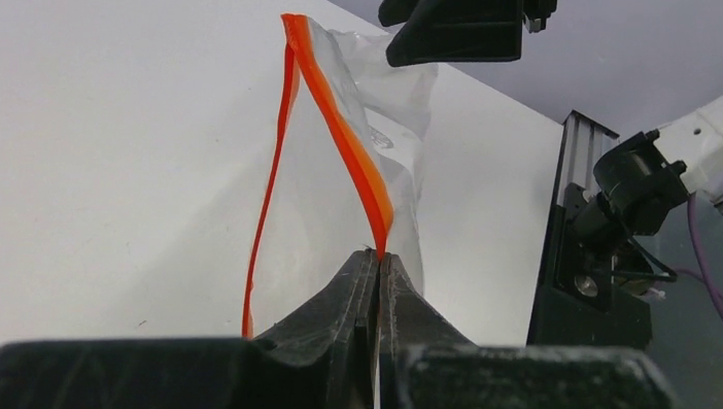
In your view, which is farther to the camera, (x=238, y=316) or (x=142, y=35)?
(x=142, y=35)

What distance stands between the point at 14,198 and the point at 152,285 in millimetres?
138

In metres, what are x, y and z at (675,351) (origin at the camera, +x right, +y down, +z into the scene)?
(0.354, 0.166, 0.472)

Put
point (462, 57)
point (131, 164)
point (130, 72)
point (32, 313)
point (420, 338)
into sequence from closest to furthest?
point (420, 338) → point (462, 57) → point (32, 313) → point (131, 164) → point (130, 72)

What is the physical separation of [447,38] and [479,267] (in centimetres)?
28.4

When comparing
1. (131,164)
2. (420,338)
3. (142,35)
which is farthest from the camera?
(142,35)

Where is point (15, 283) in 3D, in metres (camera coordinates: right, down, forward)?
(-0.252, 0.058, 0.343)

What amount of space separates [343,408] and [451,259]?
41.8 cm

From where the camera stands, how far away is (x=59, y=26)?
535 millimetres

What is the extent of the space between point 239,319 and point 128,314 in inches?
3.18

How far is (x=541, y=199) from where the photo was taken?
585 mm

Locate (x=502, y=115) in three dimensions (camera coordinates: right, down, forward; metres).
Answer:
(0.223, -0.140, 0.694)

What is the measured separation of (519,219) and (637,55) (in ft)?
1.21

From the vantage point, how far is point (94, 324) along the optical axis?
0.34 metres

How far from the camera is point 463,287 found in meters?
0.45

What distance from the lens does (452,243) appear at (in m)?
0.49

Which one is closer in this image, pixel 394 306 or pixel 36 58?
pixel 394 306

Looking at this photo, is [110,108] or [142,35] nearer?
[110,108]

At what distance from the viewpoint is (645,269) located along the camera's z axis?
1.767 ft

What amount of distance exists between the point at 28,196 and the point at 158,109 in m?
0.15

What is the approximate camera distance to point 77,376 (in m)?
0.03

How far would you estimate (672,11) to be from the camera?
61.9 centimetres

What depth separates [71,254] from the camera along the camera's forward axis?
1.206ft
